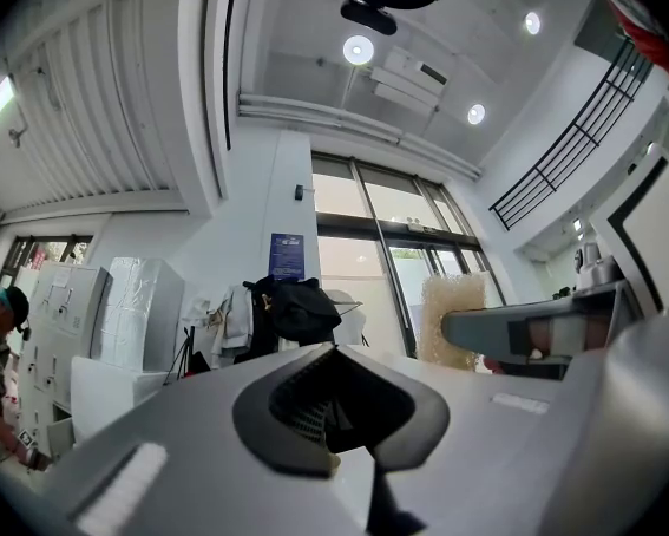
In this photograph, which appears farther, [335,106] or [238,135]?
[335,106]

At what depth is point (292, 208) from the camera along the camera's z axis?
1.818 m

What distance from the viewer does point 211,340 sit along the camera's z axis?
88.1 cm

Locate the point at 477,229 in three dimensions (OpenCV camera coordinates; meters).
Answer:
(3.202, -0.819, 3.307)

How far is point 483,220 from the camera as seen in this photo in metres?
3.402

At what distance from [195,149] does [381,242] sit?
7.464 feet

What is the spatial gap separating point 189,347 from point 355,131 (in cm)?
420.2

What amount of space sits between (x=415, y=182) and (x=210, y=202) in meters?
4.219

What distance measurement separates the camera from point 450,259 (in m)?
2.761

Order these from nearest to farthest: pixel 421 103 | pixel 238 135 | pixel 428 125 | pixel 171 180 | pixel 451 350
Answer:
pixel 451 350 → pixel 171 180 → pixel 238 135 → pixel 421 103 → pixel 428 125

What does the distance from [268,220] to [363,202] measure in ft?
5.550

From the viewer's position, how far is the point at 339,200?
265.3cm

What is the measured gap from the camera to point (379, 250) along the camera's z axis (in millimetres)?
2392

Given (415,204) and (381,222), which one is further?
(415,204)

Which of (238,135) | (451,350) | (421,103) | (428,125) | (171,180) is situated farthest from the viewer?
(428,125)

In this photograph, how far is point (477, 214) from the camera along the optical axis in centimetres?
342.9

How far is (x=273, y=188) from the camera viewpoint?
1891 mm

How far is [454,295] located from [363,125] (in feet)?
13.411

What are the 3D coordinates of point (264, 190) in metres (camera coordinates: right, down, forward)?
(-0.800, -0.886, 1.844)

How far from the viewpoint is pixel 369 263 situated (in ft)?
7.494

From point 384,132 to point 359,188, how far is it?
159.7 cm

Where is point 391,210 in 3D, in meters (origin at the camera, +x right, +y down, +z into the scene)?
(0.984, -0.984, 2.896)

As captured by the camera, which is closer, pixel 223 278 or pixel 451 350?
pixel 451 350
